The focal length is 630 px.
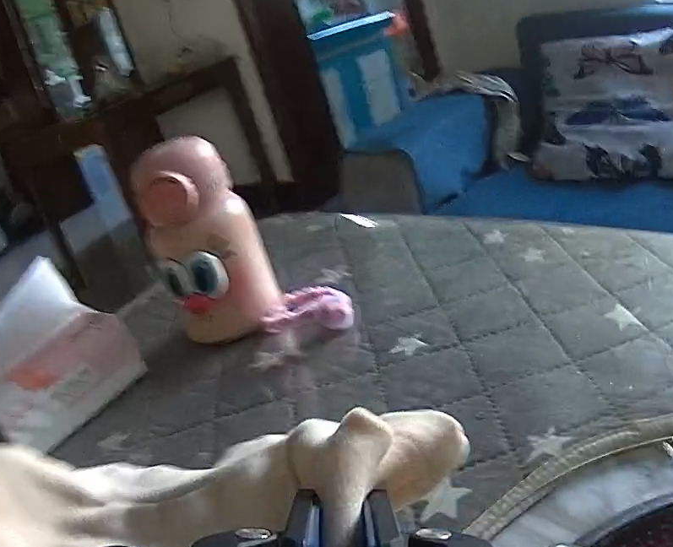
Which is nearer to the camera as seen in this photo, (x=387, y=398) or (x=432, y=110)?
(x=387, y=398)

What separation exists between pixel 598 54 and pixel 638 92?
0.17m

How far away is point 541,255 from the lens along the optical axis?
462 millimetres

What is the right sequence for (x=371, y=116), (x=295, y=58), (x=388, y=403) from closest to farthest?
(x=388, y=403)
(x=295, y=58)
(x=371, y=116)

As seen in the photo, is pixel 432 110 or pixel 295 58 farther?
pixel 295 58

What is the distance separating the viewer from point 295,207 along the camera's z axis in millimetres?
2874

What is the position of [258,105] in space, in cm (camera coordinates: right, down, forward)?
(-34.1, -74.8, 270.6)

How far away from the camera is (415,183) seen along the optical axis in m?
1.35

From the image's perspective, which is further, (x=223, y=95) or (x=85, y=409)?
(x=223, y=95)

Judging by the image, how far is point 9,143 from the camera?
4111mm

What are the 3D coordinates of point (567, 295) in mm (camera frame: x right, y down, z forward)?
(155, 12, 402)

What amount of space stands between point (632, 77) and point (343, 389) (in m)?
1.42

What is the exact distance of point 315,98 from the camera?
2.79 m

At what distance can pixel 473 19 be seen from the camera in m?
1.91

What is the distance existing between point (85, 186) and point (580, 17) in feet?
12.02

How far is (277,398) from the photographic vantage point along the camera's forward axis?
39.1 centimetres

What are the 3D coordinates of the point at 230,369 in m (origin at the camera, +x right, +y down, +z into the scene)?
(-0.076, 0.067, 0.439)

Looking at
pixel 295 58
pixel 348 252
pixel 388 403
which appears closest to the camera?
pixel 388 403

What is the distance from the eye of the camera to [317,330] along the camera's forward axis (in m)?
0.45

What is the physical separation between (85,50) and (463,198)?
9.313ft

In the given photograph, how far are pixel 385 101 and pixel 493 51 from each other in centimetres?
170.1

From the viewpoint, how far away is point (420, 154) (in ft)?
4.48

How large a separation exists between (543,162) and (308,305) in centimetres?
119.6
